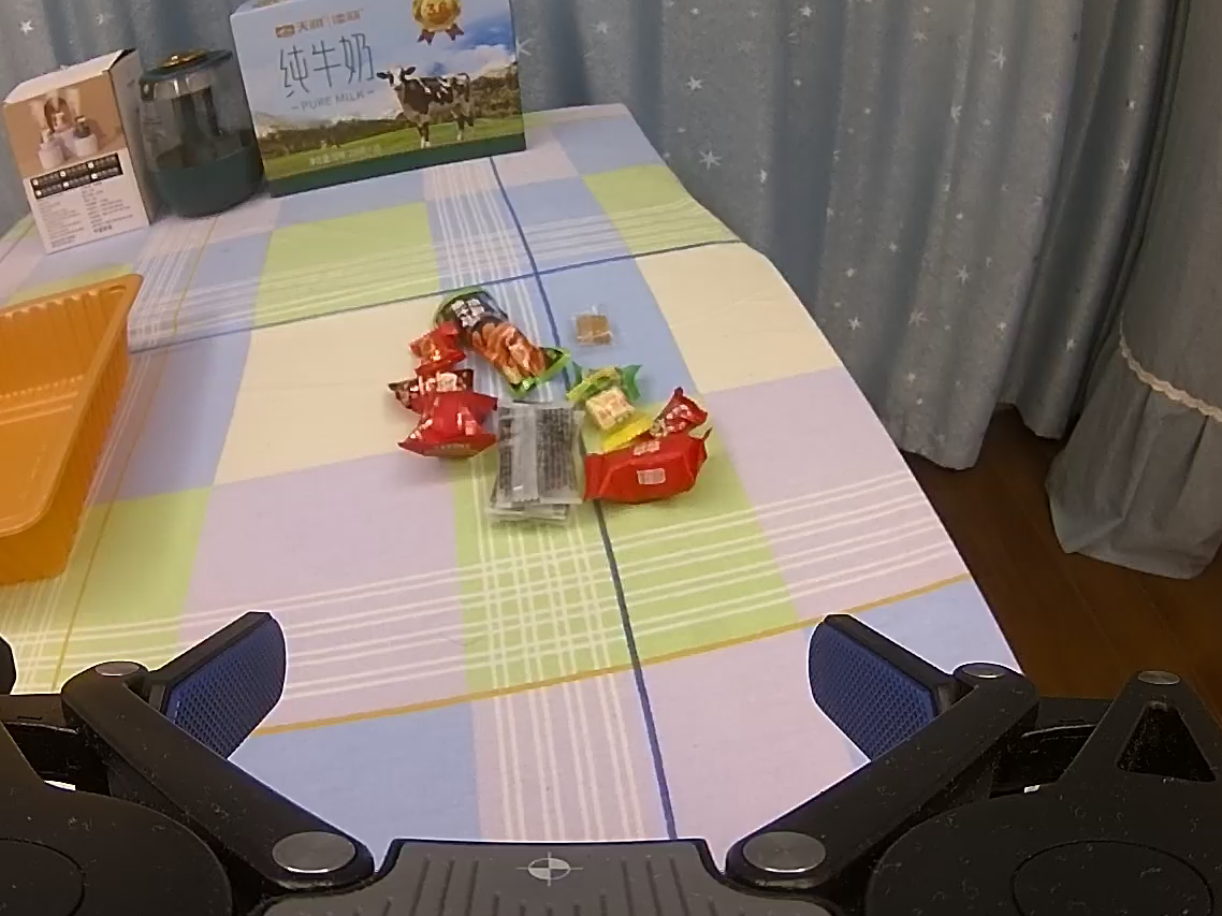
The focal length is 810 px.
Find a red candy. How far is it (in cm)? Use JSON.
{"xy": [451, 419], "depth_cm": 43.7}
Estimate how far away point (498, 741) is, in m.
0.317
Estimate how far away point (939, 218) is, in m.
1.174
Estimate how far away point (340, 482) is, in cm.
44.9
